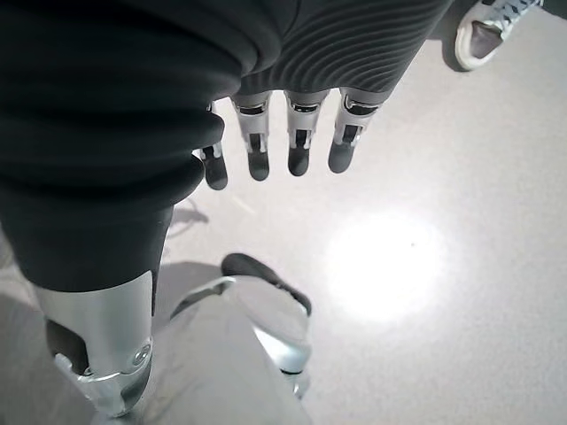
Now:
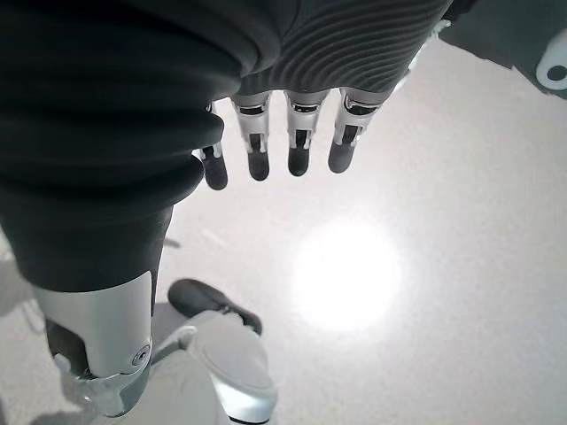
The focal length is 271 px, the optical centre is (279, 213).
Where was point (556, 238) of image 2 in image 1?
out of view
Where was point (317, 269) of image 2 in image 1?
[373, 257]
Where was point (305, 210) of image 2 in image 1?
[365, 193]
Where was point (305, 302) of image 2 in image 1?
[357, 289]
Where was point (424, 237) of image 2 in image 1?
[500, 234]
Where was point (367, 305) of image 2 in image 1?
[425, 301]
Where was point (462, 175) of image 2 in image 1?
[554, 166]
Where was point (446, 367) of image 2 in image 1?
[507, 377]
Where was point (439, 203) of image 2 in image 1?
[523, 196]
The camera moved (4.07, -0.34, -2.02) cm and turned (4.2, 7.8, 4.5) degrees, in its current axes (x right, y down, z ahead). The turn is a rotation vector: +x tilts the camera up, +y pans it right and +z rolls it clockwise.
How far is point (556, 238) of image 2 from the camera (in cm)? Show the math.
In image 1: out of view, so can't triangulate
Depth by eye ~ 62.9 cm
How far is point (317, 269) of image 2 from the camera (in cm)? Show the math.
In image 1: (373, 257)
Lens distortion: small
Without the rotation = (373, 257) rotated by (-4.2, -7.8, -4.5) degrees = (338, 270)
Shift in x = 338 - 317 = 21 px
Pixels from centre = 338 - 279 = 59 px
Depth = (focal length * move right - pixels from centre * move ahead) / shift = (271 * 4.07 - 59 * (-2.02)) / 21 = (1102.97 - (-119.18)) / 21 = 1222.15 / 21 = 58.2 cm
